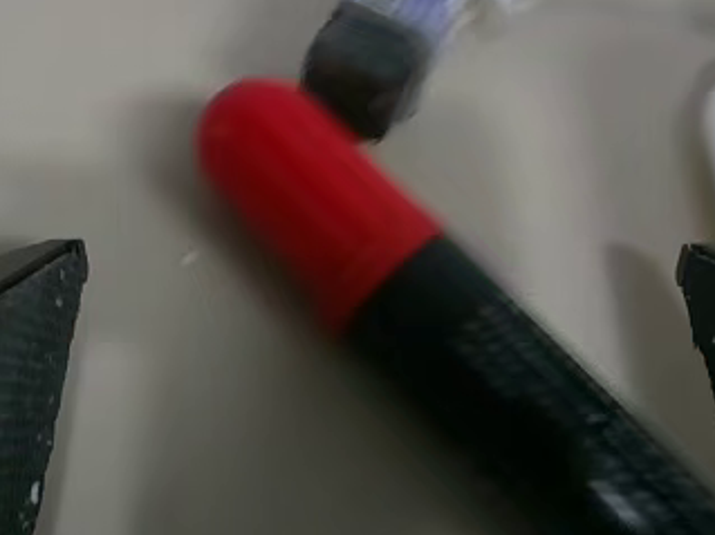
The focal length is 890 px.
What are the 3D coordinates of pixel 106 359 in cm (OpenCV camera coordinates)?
(-2.9, 1.1, 10.3)

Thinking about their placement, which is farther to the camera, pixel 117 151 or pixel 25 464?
pixel 117 151

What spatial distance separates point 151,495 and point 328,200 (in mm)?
38

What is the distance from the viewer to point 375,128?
4.68 inches

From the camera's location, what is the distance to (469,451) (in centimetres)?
9.9

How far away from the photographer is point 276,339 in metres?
0.109

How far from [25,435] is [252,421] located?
0.029 metres

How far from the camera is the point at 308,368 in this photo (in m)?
0.108

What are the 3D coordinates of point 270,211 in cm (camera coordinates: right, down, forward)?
(-1.0, -0.7, 10.5)

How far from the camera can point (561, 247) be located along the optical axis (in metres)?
0.124

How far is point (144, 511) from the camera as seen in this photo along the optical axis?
3.77 inches

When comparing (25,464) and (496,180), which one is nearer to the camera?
(25,464)

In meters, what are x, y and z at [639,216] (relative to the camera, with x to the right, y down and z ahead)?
(0.041, -0.008, 0.129)

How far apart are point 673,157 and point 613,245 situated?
0.83 inches

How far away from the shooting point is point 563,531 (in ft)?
0.313

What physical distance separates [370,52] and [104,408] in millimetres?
56

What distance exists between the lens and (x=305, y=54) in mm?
128

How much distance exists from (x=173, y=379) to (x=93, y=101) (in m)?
0.040

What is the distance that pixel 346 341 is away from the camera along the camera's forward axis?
0.341ft

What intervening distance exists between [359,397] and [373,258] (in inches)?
0.72
